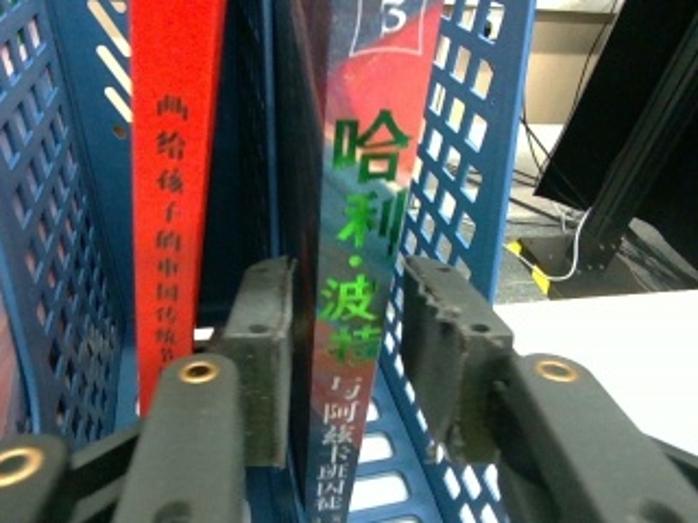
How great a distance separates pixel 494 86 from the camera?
0.173m

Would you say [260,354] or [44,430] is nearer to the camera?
[260,354]

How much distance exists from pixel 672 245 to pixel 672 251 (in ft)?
0.145

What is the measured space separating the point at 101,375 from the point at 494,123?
0.219 m

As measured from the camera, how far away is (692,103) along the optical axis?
1207 mm

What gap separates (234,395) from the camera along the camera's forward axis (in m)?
0.062

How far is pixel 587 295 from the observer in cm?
140.4

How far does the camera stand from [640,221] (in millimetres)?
1485

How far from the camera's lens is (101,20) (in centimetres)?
20.3

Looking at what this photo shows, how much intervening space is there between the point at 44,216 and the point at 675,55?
1431mm

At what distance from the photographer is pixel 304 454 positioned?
4.66 inches

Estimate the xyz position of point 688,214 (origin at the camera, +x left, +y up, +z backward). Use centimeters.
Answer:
(-89.2, 12.4, -132.3)

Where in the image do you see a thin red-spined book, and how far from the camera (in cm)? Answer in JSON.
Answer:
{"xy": [175, 186], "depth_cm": 6.7}

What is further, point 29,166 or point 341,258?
point 29,166

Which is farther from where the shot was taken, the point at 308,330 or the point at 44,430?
the point at 44,430

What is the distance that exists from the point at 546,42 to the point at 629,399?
1.443 metres

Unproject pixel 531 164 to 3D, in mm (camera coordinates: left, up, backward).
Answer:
(-672, 361, -1820)

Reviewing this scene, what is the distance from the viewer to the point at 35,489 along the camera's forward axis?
0.155 feet
